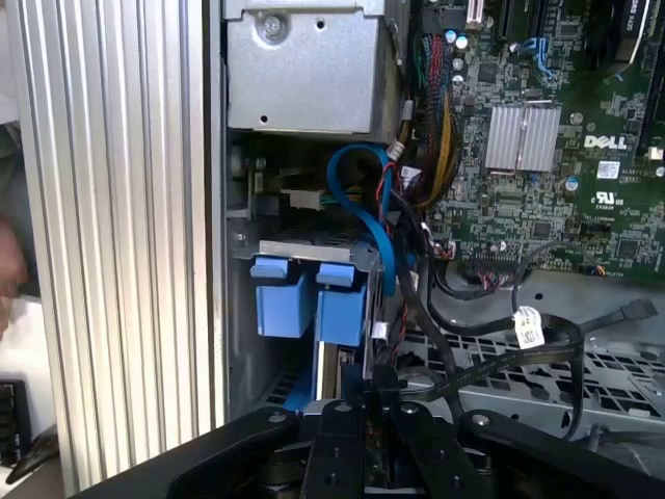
**Please tell me the depth of the spot at 133,242 as seen from the camera. (Unit: m) Just the number.**
0.397

**I'd like the distance from the camera to the spot at 148,383. (Unit: m) Just the number.**
0.428

**Which is nearest the camera out of the spot at 441,60 and the spot at 367,190?**
spot at 441,60

**What is the distance between the spot at 148,383 and the spot at 416,148, measured point to point in m? Just the number.**
0.357

**Please determine whether the spot at 416,148 is closer to the camera than the spot at 413,241. Write 1 for yes and 0 for no.**
0

**The spot at 165,251 is how far from the camera in m? Just the number.**
0.389

**Please give distance of the spot at 133,242 from the spot at 367,190. (Unit: m) Just the number.**
0.258

